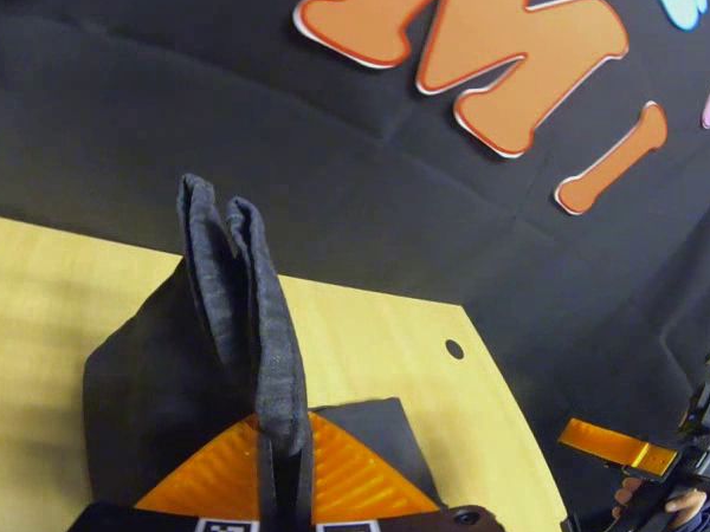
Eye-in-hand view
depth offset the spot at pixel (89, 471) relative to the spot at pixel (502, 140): -21.7cm.
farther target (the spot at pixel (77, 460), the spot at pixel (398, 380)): The spot at pixel (398, 380).
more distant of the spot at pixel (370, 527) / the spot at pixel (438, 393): The spot at pixel (438, 393).
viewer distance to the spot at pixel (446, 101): 39.8cm.
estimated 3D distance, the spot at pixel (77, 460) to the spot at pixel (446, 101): 59.9cm.
